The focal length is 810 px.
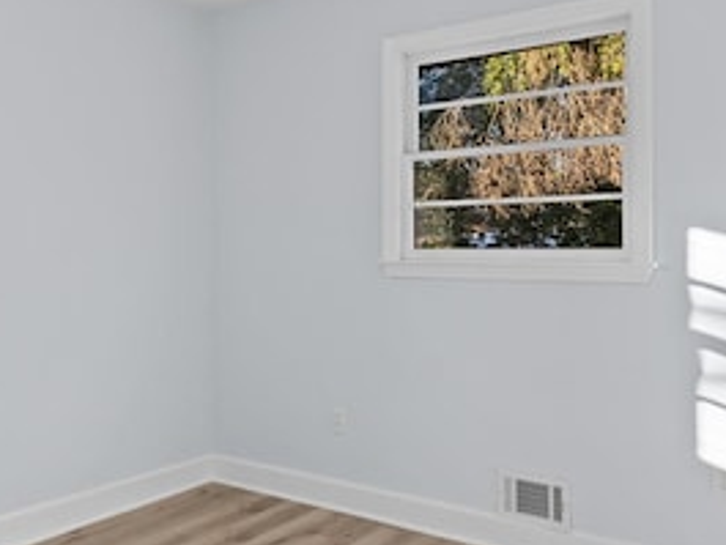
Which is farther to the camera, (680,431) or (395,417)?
(395,417)

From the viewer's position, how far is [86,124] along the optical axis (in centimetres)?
384

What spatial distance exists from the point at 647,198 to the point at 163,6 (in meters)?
2.65

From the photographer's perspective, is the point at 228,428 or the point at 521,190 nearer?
the point at 521,190

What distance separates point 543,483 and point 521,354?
54cm

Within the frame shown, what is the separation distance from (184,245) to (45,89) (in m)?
1.15

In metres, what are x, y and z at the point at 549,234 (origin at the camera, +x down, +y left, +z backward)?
(-0.17, -0.78, -3.58)

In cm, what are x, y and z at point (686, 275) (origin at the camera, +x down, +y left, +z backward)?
(1, -120, -318)

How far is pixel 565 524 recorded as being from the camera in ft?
11.3

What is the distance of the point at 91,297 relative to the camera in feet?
12.8

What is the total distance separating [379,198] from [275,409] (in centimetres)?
128

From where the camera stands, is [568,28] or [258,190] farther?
[258,190]

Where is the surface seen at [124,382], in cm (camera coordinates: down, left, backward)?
(56, 122, -406)

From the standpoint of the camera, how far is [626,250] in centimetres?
335

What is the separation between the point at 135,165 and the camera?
4106 mm

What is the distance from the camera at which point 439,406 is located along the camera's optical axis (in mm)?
3796

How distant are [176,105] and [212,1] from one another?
0.60 m

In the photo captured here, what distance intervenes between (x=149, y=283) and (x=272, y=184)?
84 centimetres

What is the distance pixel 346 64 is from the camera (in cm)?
405

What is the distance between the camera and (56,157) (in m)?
3.70

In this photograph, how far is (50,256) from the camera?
12.1ft
